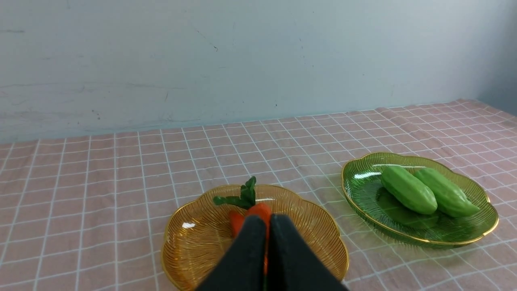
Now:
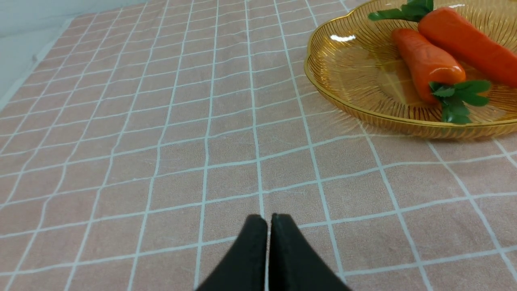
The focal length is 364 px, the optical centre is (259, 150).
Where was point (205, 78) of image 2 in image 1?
[73, 247]
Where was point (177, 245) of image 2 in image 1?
out of view
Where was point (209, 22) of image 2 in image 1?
[79, 178]
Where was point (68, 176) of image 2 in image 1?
out of view
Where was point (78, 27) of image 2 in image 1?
out of view
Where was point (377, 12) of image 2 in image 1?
[219, 196]
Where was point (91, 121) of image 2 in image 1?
out of view
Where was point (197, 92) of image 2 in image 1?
[64, 264]
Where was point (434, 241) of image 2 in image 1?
out of view
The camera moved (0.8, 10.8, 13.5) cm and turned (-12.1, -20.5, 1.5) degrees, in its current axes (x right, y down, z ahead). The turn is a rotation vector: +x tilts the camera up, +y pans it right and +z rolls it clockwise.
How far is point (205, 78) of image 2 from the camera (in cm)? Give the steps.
Match in image 1: (73, 247)
Lens distortion: small
Corrected for the turn = (73, 247) rotated by (12.1, 20.5, -1.5) degrees = (222, 164)
Shift in y = 164 - 78 = 86 px
Pixels from centre = 164 - 150 = 14 px
Depth = (focal length · move down - pixels from centre · move ahead) / shift = (364 · 10.8 - 14 · 13.5) / 86 = (3931.2 - 189) / 86 = 3742.2 / 86 = 43.5 cm
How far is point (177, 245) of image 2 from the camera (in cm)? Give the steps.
Match in image 1: out of view, so can't triangulate
Depth ≈ 26.5 cm
